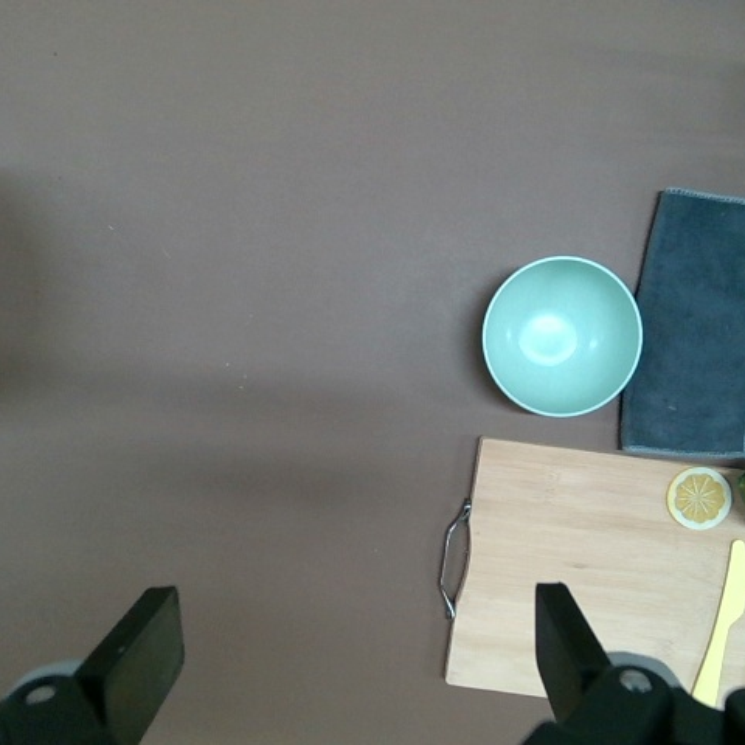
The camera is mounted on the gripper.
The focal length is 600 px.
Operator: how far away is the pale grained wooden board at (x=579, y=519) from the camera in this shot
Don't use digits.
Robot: Fifty-five centimetres.
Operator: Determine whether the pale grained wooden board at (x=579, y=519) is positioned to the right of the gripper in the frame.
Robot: Yes.
